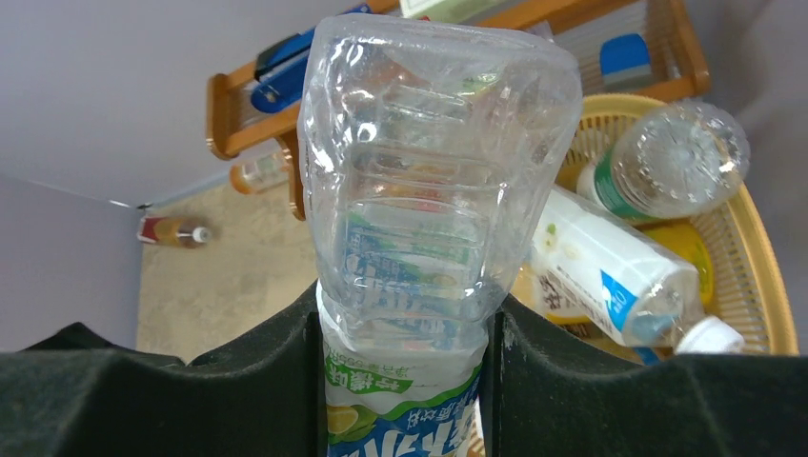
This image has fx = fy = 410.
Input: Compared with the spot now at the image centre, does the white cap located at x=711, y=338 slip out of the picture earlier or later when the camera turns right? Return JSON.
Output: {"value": "later"}
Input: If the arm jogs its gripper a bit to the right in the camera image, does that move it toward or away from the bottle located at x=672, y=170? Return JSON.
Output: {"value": "toward"}
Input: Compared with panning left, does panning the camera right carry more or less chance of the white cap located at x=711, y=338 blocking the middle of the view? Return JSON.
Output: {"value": "more"}
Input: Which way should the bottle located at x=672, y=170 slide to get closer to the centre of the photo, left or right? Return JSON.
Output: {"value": "left"}
